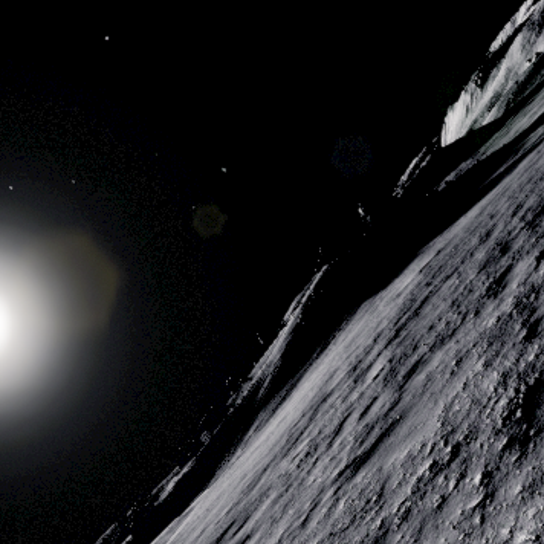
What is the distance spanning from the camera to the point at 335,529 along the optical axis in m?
6.40

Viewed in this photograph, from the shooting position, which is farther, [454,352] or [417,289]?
[417,289]

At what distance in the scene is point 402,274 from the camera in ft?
64.5

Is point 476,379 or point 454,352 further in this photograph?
point 454,352

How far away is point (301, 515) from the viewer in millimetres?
7949

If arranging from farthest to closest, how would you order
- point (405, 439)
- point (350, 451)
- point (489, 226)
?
1. point (489, 226)
2. point (350, 451)
3. point (405, 439)

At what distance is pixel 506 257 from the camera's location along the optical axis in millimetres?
9087

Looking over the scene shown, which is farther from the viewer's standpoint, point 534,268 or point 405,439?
point 534,268

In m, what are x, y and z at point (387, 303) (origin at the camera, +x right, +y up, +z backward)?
(4.01, -0.93, -17.28)

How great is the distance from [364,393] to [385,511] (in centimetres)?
487

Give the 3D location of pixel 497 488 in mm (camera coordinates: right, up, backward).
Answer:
(1786, -1652, -4202)

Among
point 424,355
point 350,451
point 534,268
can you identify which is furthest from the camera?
point 424,355

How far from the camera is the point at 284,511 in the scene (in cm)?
903

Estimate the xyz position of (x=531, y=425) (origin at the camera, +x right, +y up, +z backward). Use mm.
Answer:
(2208, -1253, -4433)

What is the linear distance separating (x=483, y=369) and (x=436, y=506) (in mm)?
1999

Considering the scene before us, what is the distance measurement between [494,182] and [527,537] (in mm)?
17102

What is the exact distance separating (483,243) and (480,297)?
351 centimetres

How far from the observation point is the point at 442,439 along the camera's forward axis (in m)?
5.72

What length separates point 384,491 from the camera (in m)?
6.01

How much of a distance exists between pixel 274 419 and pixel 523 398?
16.4m

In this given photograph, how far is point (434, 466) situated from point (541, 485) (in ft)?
5.57

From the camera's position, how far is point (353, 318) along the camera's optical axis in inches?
857

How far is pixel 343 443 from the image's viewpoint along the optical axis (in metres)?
8.99
